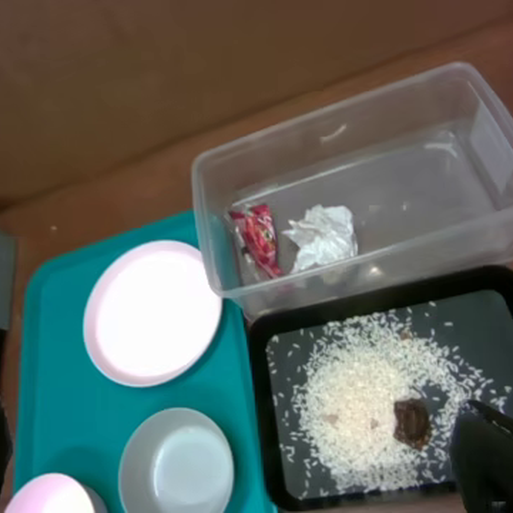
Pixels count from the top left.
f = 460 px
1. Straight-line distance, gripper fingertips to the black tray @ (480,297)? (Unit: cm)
44.4 cm
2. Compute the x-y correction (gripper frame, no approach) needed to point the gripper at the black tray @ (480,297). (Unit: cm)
25.0 cm right; 15.8 cm down
